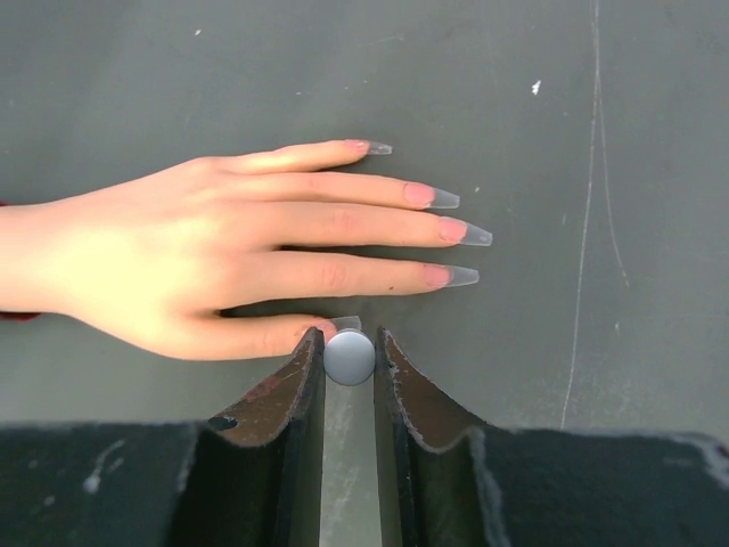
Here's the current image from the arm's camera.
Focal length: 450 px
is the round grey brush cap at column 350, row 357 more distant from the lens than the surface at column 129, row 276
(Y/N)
N
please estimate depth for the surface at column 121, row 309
The surface at column 121, row 309 appears at a camera distance of 175 millimetres.
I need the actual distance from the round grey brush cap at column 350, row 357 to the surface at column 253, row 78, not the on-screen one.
The Euclidean distance from the round grey brush cap at column 350, row 357 to the surface at column 253, row 78 measures 158 millimetres.
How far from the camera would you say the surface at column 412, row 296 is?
Judging by eye, the surface at column 412, row 296 is 187 millimetres from the camera.
